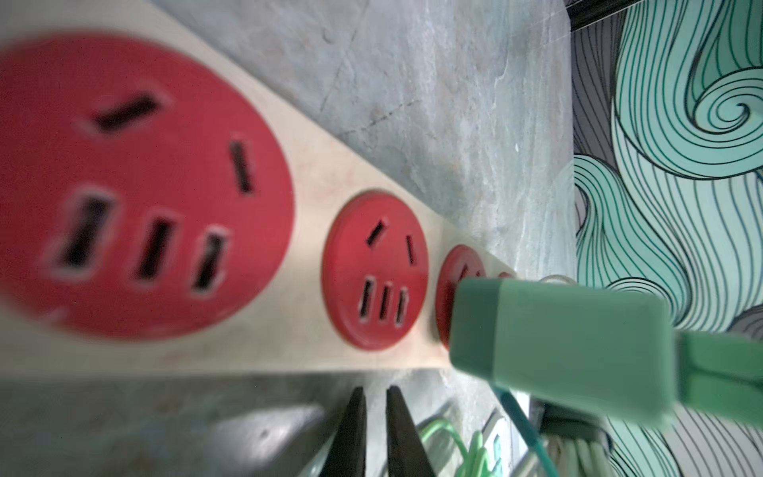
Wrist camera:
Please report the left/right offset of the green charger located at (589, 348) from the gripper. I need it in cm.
right 5.2
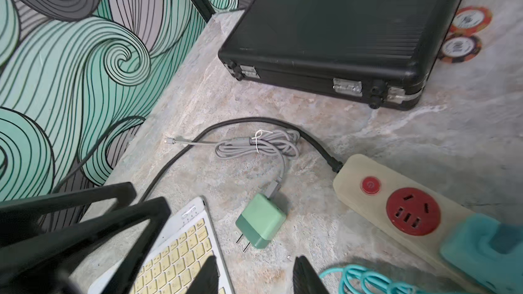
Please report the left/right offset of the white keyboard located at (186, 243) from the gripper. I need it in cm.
left 9.6
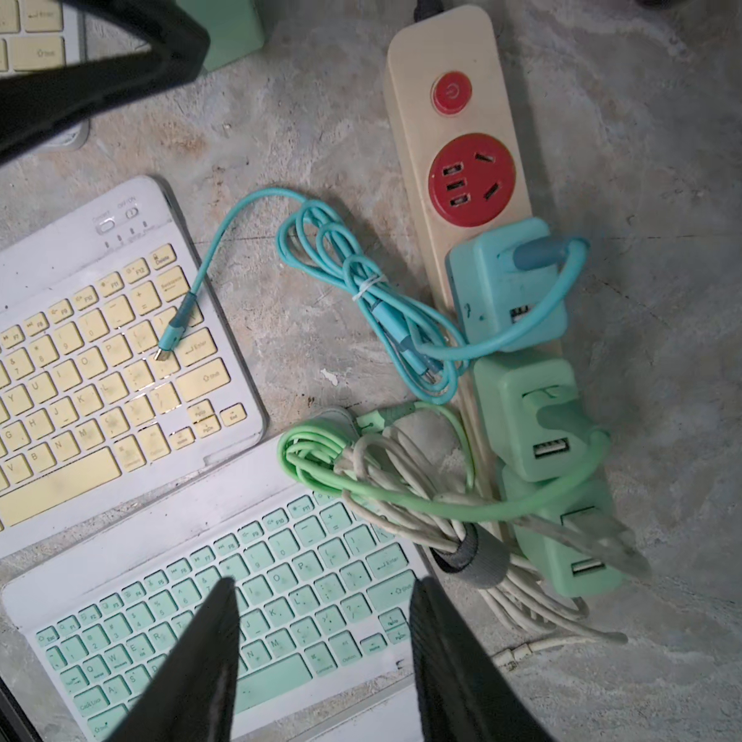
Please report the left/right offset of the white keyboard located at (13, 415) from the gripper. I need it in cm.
left 18.1
